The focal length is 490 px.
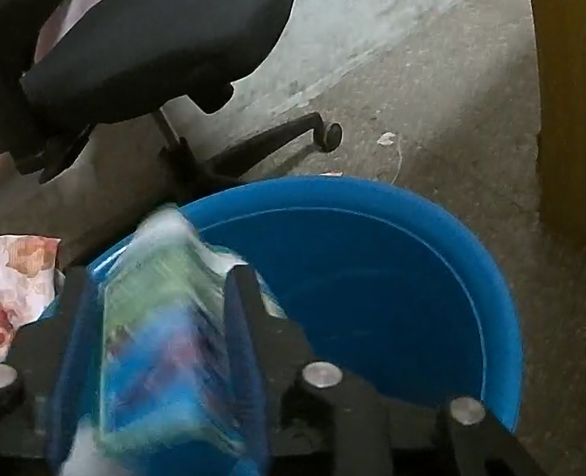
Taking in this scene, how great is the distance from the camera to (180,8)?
513 millimetres

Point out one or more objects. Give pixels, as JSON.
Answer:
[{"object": "green-and-blue printed wrapper", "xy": [162, 356]}]

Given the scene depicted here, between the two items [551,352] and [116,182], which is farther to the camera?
[116,182]

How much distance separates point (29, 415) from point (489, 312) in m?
0.194

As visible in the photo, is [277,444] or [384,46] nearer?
[277,444]

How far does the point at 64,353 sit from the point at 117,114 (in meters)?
0.436

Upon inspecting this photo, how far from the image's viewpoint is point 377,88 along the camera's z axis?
1.214 meters

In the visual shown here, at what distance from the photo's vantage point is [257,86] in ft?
3.926

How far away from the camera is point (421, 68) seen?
4.002 feet

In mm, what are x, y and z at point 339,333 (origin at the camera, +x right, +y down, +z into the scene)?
(37, 72, 366)

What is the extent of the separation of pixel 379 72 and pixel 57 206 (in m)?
0.907

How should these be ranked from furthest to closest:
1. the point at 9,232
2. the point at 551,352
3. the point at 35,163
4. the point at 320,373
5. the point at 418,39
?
1. the point at 418,39
2. the point at 9,232
3. the point at 551,352
4. the point at 35,163
5. the point at 320,373

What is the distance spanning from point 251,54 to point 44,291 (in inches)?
11.41

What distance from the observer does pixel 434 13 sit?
1.363 metres

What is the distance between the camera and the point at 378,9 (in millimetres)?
1259

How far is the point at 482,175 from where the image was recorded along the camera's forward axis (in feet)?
3.008

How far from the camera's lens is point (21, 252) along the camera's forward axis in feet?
1.089

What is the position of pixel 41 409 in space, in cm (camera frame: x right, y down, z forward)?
(-3.9, 3.0, 7.0)
